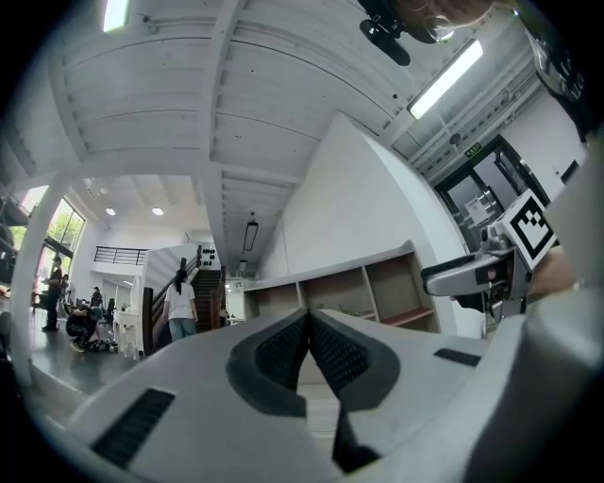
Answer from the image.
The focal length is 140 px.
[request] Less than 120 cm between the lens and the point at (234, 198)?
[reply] No.
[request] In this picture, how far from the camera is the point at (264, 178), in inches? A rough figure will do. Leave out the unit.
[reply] 77
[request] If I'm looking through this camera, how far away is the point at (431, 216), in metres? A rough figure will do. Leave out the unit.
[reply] 0.84
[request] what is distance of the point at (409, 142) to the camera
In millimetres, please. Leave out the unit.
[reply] 1596
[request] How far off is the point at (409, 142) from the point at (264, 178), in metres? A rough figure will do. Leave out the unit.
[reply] 2.25
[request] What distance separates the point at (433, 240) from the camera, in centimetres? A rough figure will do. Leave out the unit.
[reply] 62
